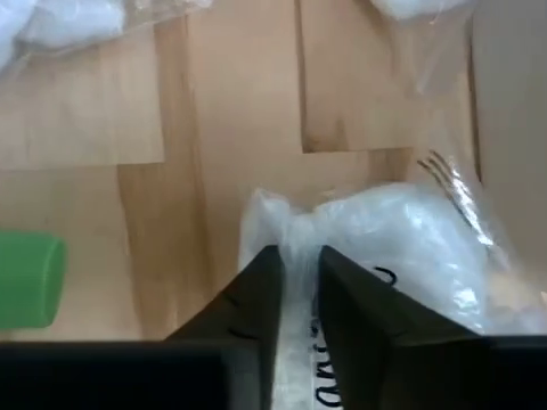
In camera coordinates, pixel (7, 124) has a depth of 94 mm.
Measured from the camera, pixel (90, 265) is 103 mm away.
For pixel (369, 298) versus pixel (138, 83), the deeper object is pixel (138, 83).
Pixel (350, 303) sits 76 mm from the camera.
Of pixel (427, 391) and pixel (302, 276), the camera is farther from pixel (302, 276).
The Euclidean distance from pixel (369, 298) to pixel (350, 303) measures 5 mm.
